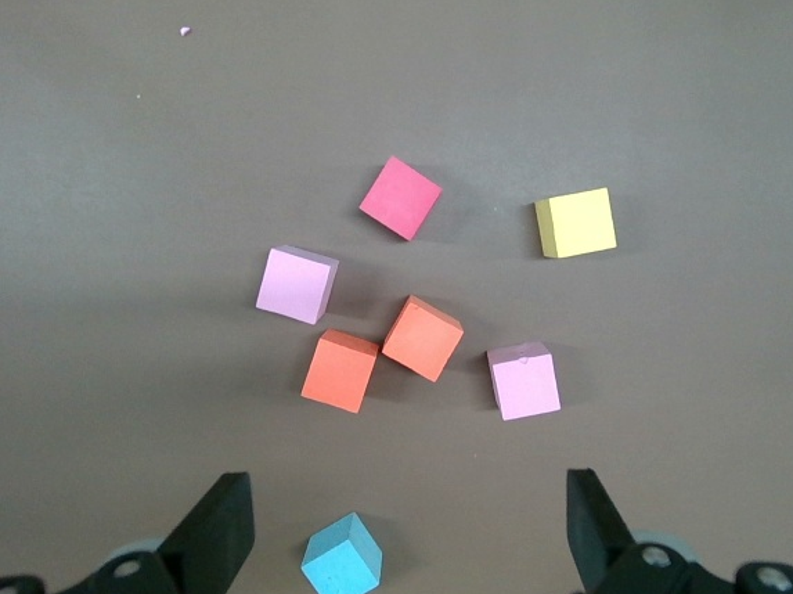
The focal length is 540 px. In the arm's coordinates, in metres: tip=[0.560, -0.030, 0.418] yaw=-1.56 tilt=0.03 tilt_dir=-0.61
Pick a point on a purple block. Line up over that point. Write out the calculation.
Purple block: pixel (523, 380)
Where the gripper would land: (425, 306)
Gap right in the image ≈ 0.097 m
Gap up in the image ≈ -0.074 m
Image right, in the arm's axes = (cos(yaw), sin(yaw)) = (cos(-1.56), sin(-1.56)) = (0.011, -1.000)
Image up, in the arm's axes = (-sin(yaw), cos(yaw)) = (1.000, 0.011)
Move = gap right · image right + gap up · image up = 0.097 · (0.011, -1.000) + (-0.074) · (1.000, 0.011) = (-0.073, -0.098) m
New position = tip + move = (0.560, -0.030) + (-0.073, -0.098) = (0.487, -0.128) m
Length of the move = √((-0.073)² + (-0.098)²) = 0.122 m
Lined up before the move (within 0.02 m)? 0.122 ≥ 0.02, so no
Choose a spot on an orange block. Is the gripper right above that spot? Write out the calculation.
Orange block: pixel (422, 338)
Where the gripper would land: (425, 306)
Gap right in the image ≈ -0.003 m
Gap up in the image ≈ -0.030 m
Image right, in the arm's axes = (cos(yaw), sin(yaw)) = (cos(-1.56), sin(-1.56)) = (0.011, -1.000)
Image up, in the arm's axes = (-sin(yaw), cos(yaw)) = (1.000, 0.011)
Move = gap right · image right + gap up · image up = -0.003 · (0.011, -1.000) + (-0.030) · (1.000, 0.011) = (-0.030, 0.003) m
New position = tip + move = (0.560, -0.030) + (-0.030, 0.003) = (0.530, -0.027) m
Length of the move = √((-0.030)² + 0.003²) = 0.030 m
Lined up (within 0.02 m)? 0.030 ≥ 0.02, so no
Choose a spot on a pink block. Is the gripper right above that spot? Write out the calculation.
Pink block: pixel (402, 197)
Where the gripper would land: (425, 306)
Gap right in the image ≈ -0.022 m
Gap up in the image ≈ 0.107 m
Image right, in the arm's axes = (cos(yaw), sin(yaw)) = (cos(-1.56), sin(-1.56)) = (0.011, -1.000)
Image up, in the arm's axes = (-sin(yaw), cos(yaw)) = (1.000, 0.011)
Move = gap right · image right + gap up · image up = -0.022 · (0.011, -1.000) + 0.107 · (1.000, 0.011) = (0.107, 0.023) m
New position = tip + move = (0.560, -0.030) + (0.107, 0.023) = (0.667, -0.007) m
Length of the move = √(0.107² + 0.023²) = 0.109 m
Lined up (within 0.02 m)? 0.109 ≥ 0.02, so no
